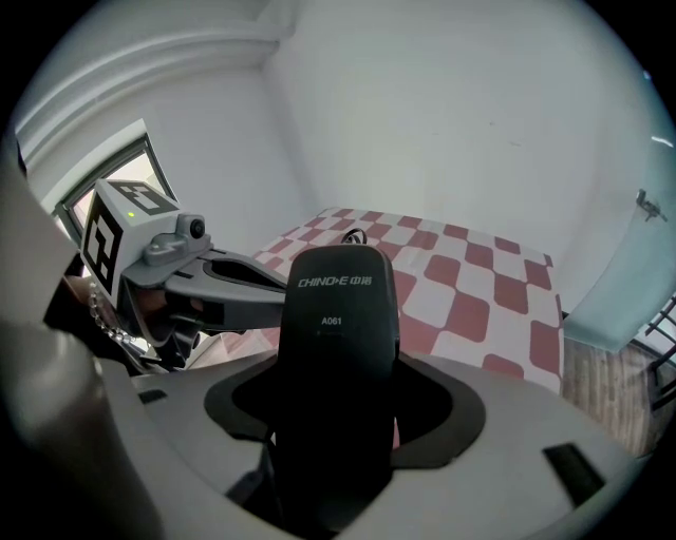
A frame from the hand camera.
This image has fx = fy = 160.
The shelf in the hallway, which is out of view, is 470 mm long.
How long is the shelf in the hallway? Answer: 470 mm
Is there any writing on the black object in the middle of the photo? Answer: Yes, there is pale lettering on it.
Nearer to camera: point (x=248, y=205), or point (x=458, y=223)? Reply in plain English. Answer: That's point (x=458, y=223).
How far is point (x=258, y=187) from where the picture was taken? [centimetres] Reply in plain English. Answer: The depth is 120.5 cm.
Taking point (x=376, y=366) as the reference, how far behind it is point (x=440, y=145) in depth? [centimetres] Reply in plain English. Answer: 54.6 cm farther.
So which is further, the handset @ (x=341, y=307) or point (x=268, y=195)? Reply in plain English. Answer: Looks like point (x=268, y=195).
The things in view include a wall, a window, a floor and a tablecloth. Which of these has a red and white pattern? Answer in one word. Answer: Tablecloth
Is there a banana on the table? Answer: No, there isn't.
